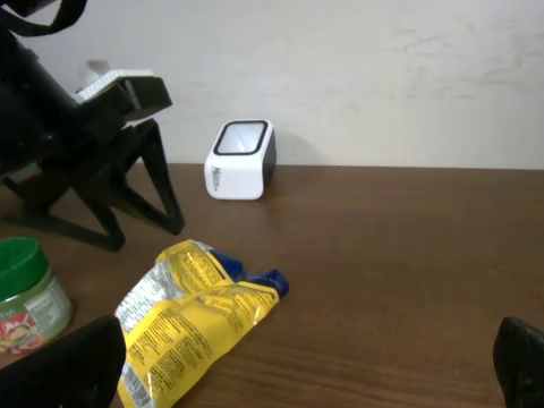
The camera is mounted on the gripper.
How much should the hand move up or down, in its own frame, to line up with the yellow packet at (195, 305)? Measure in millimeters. down: 145
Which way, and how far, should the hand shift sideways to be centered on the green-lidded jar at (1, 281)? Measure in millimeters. left: 242
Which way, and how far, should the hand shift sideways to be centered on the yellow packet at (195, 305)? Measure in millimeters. left: 96
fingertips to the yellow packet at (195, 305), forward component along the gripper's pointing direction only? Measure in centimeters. 18.3
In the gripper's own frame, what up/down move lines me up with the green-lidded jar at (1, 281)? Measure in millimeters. down: 107
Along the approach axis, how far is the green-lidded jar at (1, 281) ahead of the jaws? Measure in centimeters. 16.4
